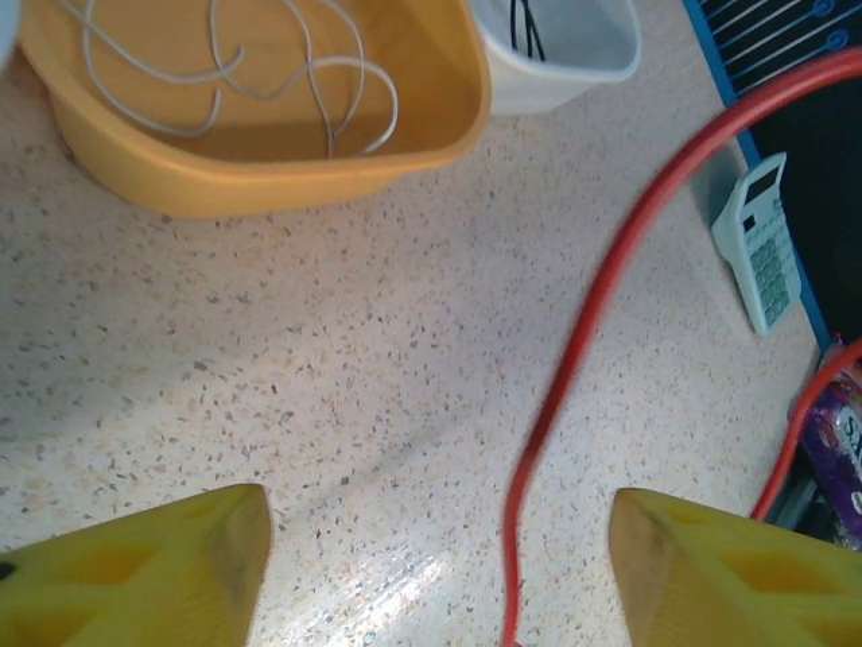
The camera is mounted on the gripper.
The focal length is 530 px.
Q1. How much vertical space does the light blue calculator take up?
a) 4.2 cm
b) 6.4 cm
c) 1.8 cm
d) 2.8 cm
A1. a

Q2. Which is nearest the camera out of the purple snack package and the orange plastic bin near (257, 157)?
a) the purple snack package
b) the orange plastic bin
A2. b

